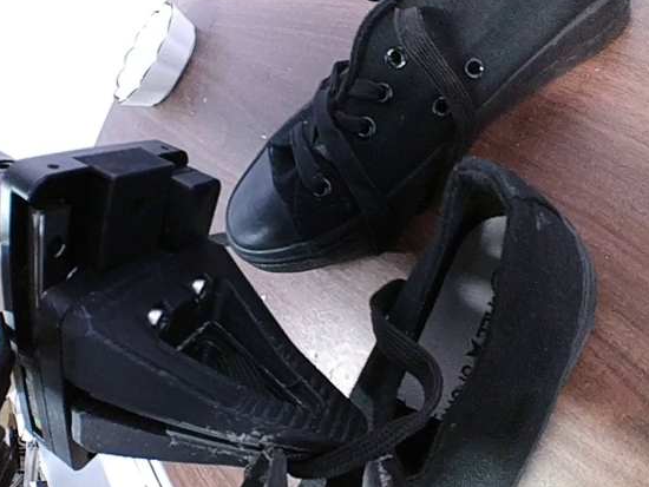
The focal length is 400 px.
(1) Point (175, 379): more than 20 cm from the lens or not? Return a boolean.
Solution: false
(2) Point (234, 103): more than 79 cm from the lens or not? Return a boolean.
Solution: false
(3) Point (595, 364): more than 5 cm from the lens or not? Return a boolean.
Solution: true
